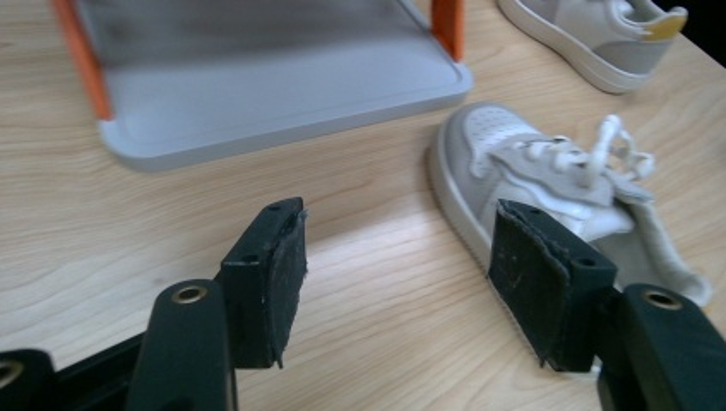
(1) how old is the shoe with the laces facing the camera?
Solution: Can't tell its age from a photo.
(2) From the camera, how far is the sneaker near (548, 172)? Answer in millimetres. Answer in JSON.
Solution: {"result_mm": 172}
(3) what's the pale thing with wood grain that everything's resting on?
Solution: a light wood-look surface
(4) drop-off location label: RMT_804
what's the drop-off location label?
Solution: RMT_804
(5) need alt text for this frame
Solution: A robot gripper reaches toward a pale lace-up shoe on a wood-grain surface, with a second shoe and a grey tray-like object behind.
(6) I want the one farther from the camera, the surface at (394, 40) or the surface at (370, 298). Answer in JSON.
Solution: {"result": "surface at (394, 40)"}
